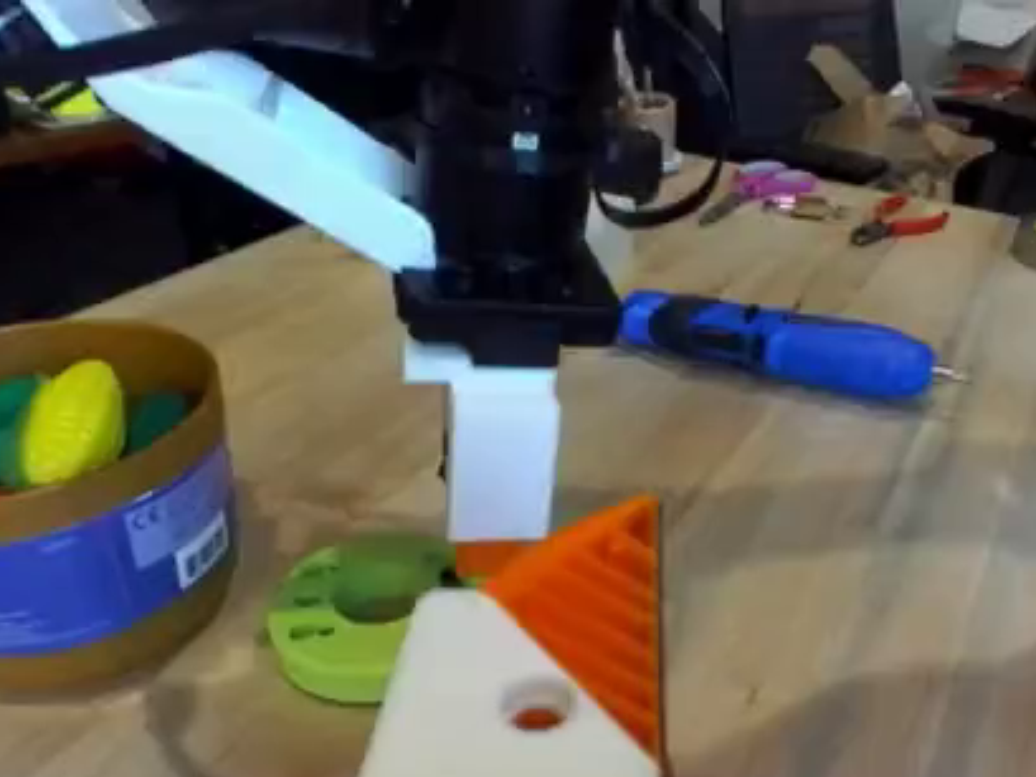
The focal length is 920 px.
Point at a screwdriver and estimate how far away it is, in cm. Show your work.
Location: (773, 342)
Edges: (772, 377), (783, 310)
Size in the image = √((783 − 772)² + (377 − 310)²) = 68 px
Physical size ≈ 4.3 cm
Distance = focal length × physical size ÷ size in the image = 920 × 4.3 ÷ 68 = 58.2 cm
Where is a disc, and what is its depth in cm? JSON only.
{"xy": [355, 608], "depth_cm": 39.4}
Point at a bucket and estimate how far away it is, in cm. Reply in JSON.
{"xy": [36, 517], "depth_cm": 30.2}
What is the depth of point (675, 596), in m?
0.420
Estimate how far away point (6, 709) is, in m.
0.347
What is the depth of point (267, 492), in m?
0.468
